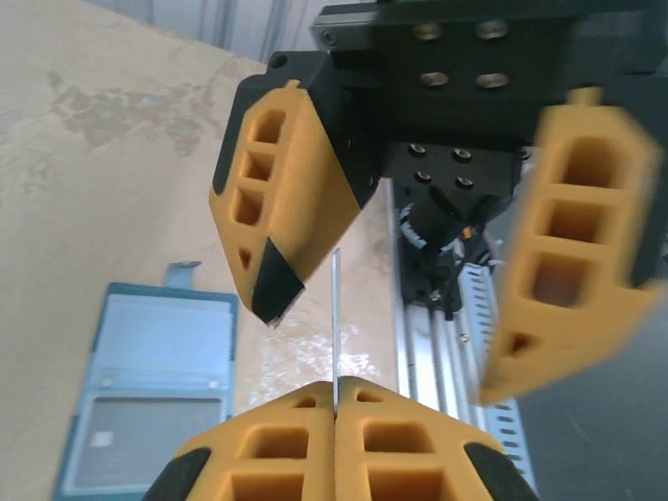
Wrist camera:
- From this vantage point, how far off is the card holder at pixel (146, 391) in mm? Use a full sentence.
- The scene depth at the card holder at pixel (146, 391) is 288 mm.
- From this vantage point, how far off is the metal rail at pixel (444, 344) in mm? Use a full sentence.
- The scene depth at the metal rail at pixel (444, 344) is 409 mm.
- From this vantage point, how far off is point (384, 335) in mm? Tell me briefly.
- The scene depth at point (384, 335) is 393 mm.
- From this vantage point, how far off is point (510, 139) in mm? Tell me briefly.
- The scene depth at point (510, 139) is 123 mm.
- From this vantage point, how far off is point (269, 434) in mm? Tell me briefly.
- The scene depth at point (269, 434) is 71 mm.
- From this vantage point, how far off is point (631, 263) in mm? Tell me briefly.
- The scene depth at point (631, 263) is 73 mm.
- Compute the depth of point (185, 451) in camera coordinates. (in mm) Tell me briefly.
- From the lens, point (185, 451) is about 63 mm away.
